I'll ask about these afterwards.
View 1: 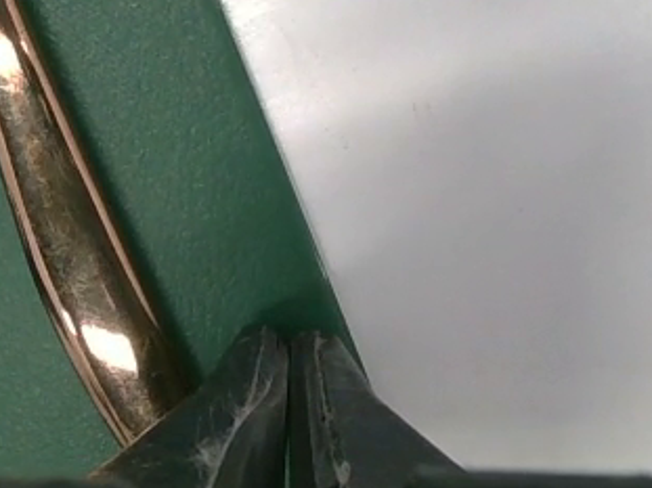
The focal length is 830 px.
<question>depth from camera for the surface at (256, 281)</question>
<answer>5.9 inches</answer>
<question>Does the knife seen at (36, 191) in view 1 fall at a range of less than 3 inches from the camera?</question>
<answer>no</answer>
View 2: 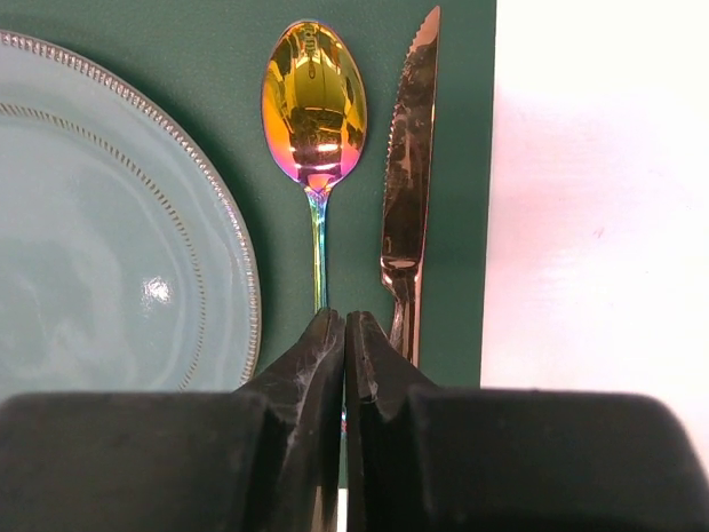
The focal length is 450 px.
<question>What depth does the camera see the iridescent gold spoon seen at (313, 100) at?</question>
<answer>6.6 inches</answer>
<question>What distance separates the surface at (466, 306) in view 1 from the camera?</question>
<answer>6.0 inches</answer>
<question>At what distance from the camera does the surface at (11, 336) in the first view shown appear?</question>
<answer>5.9 inches</answer>
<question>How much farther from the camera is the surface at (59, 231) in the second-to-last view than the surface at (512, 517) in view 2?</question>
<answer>4.4 inches</answer>
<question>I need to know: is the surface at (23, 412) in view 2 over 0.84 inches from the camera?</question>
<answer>yes</answer>
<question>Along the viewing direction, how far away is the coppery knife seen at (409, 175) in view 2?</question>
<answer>7.8 inches</answer>
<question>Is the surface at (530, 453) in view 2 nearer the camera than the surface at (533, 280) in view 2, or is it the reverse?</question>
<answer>the surface at (530, 453) in view 2</answer>
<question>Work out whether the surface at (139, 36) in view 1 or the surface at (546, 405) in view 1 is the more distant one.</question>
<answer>the surface at (546, 405) in view 1</answer>
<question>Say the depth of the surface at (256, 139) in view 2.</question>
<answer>7.8 inches</answer>
